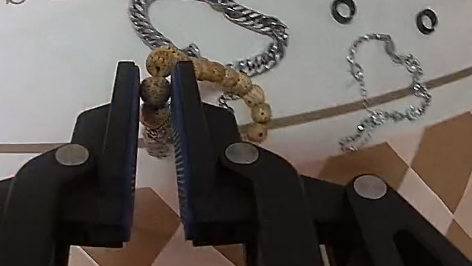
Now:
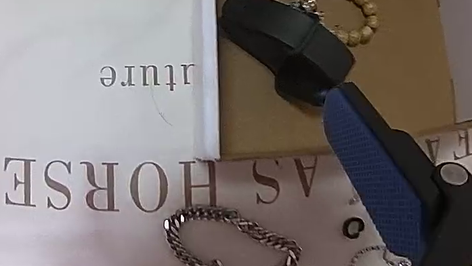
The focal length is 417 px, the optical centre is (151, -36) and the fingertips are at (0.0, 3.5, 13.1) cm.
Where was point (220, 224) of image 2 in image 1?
[190, 1]
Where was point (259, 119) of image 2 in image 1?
out of view
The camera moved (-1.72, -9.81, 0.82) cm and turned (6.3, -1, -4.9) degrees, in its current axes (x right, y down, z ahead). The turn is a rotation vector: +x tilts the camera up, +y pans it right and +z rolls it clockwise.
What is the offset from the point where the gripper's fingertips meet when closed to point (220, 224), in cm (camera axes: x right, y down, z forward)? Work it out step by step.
Match in image 1: (190, 1)
Lens distortion: too large to triangulate
Estimated depth ~ 19.3 cm
Right of the camera ~ 3.8 cm
Down from the camera ~ 14.1 cm
Offset = (right, down, depth) - fingertips = (3.8, 14.1, 19.3) - (0.0, 3.5, 13.1) = (3.8, 10.6, 6.2) cm
Between the fingers? no
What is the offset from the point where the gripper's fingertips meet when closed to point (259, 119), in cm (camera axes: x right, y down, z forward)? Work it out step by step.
Match in image 1: out of view, so can't triangulate
Estimated depth ~ 21.6 cm
Right of the camera ~ 6.0 cm
Down from the camera ~ 8.6 cm
Offset = (right, down, depth) - fingertips = (6.0, 8.6, 21.6) - (0.0, 3.5, 13.1) = (6.0, 5.1, 8.5) cm
Between the fingers? no
